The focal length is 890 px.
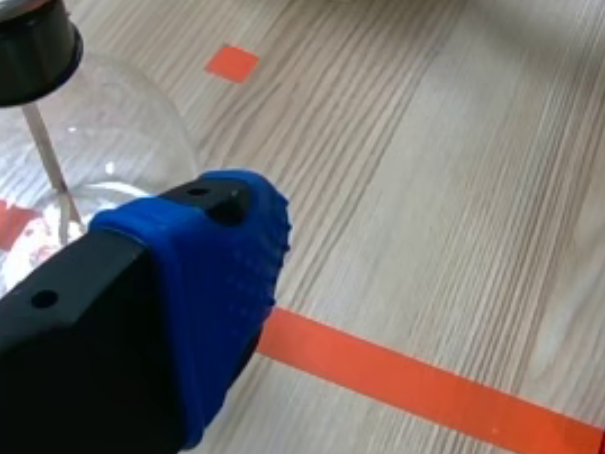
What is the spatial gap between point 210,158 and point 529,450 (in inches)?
7.09

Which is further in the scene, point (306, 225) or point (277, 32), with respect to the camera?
point (277, 32)

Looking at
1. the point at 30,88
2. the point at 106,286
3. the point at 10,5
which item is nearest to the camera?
the point at 106,286

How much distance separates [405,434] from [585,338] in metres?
0.080

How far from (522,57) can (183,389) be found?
1.120ft

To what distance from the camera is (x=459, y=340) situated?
33.8cm

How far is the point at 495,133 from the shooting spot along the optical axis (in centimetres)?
39.1

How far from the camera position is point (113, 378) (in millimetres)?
100

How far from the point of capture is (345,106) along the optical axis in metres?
0.404

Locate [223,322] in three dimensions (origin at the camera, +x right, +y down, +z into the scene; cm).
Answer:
(-1.0, 1.2, 11.9)

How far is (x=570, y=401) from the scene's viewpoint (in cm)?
32.2

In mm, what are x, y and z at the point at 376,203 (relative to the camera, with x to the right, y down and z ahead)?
(32, -10, 374)

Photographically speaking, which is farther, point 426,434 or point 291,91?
point 291,91

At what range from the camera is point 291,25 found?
43.3 centimetres

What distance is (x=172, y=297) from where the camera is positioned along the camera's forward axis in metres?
0.107

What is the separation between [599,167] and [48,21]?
240 mm

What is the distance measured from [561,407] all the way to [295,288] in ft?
0.366

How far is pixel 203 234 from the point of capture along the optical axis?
11.0 centimetres

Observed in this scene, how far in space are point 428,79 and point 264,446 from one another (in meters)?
0.186

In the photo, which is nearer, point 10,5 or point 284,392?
point 10,5

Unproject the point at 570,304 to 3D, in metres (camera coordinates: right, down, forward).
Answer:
(0.106, 0.031, 0.343)

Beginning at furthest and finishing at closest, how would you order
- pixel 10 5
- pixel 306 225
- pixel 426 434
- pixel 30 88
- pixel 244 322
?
pixel 306 225
pixel 426 434
pixel 30 88
pixel 10 5
pixel 244 322

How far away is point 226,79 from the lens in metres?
0.415
